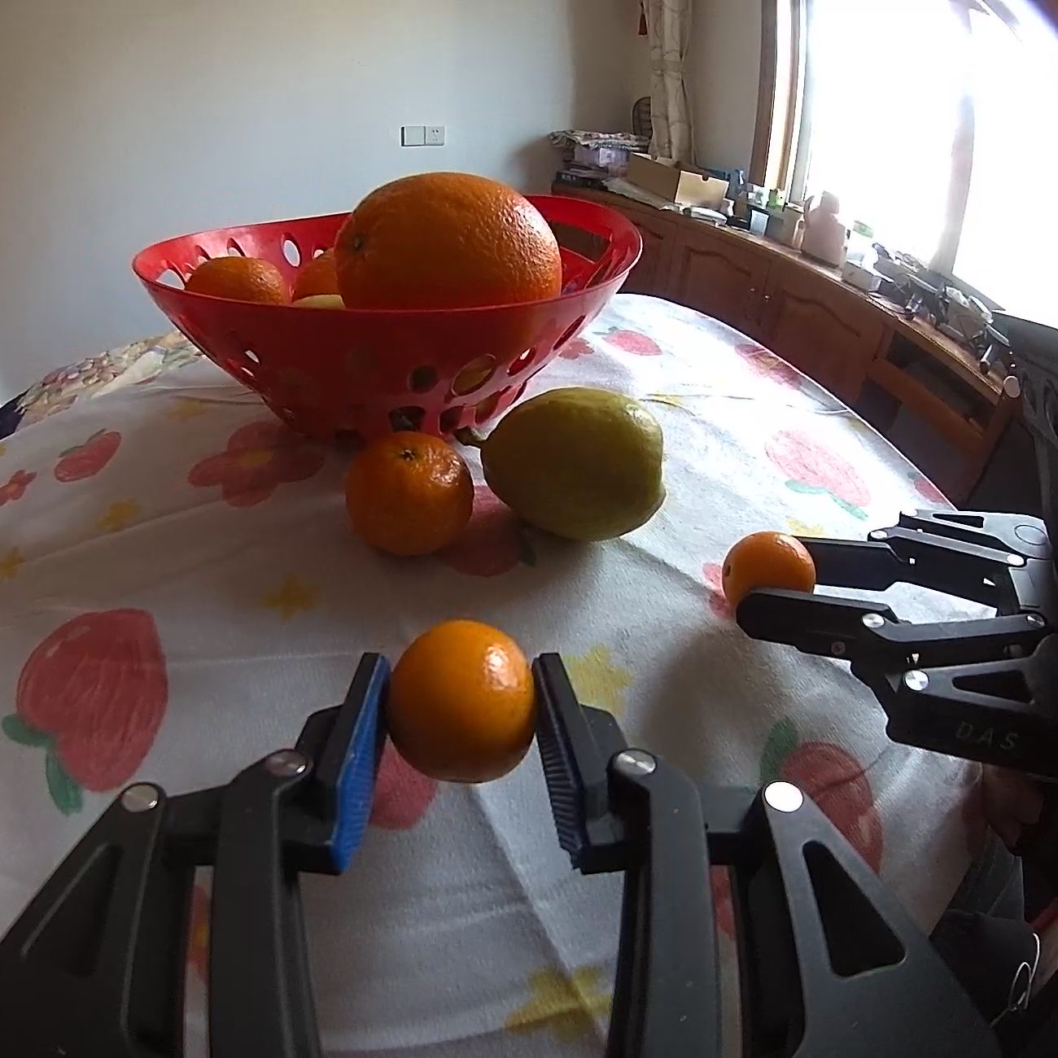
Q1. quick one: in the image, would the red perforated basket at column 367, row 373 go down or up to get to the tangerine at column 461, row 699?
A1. Down

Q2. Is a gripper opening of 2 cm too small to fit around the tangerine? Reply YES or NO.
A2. YES

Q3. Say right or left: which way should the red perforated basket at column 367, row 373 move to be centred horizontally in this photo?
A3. Right

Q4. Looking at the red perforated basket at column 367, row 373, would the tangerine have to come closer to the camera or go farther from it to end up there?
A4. Farther

